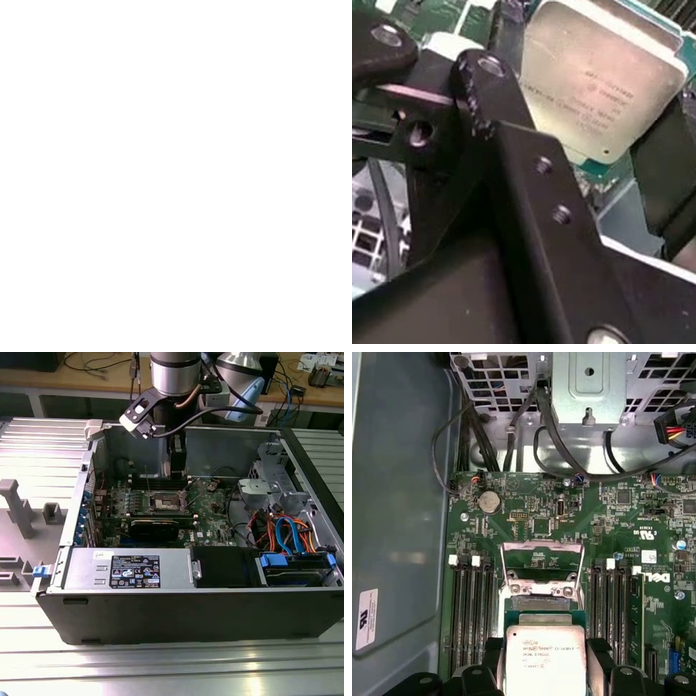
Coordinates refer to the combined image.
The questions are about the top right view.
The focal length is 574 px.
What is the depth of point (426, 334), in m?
0.062
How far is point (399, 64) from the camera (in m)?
0.101
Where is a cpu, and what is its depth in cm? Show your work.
Location: (605, 83)
Edges: (524, 32), (660, 114)
Size in pixels = √((660 − 524)² + (114 − 32)²) = 159 px
Physical size ≈ 4.2 cm
Depth = focal length × physical size / size in pixels = 574 × 4.2 / 159 = 15.2 cm
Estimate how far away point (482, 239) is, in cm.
7.9
